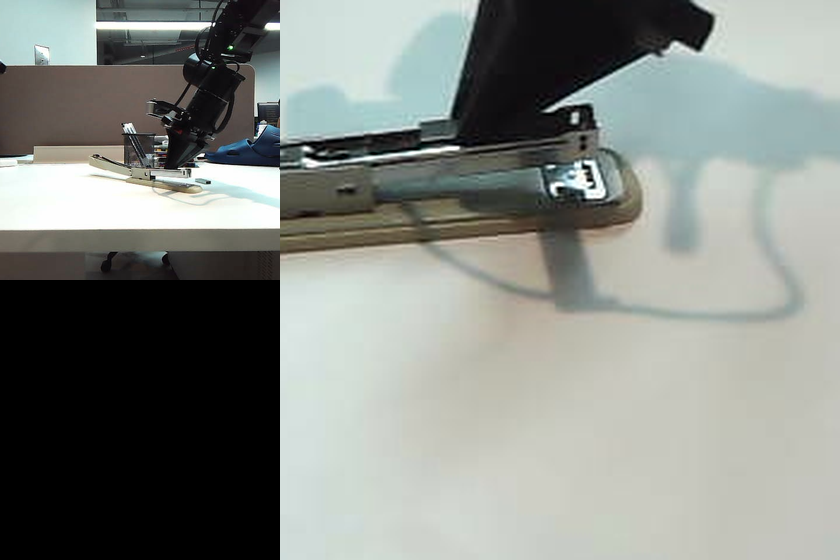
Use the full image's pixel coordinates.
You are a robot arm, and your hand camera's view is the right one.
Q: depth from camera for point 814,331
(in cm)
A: 37.7 cm
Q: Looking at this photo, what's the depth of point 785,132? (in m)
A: 0.454 m
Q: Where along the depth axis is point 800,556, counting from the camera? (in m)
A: 0.316 m
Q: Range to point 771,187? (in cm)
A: 42.9 cm
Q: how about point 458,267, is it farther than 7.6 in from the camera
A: yes
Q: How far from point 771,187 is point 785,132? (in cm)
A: 3.7 cm
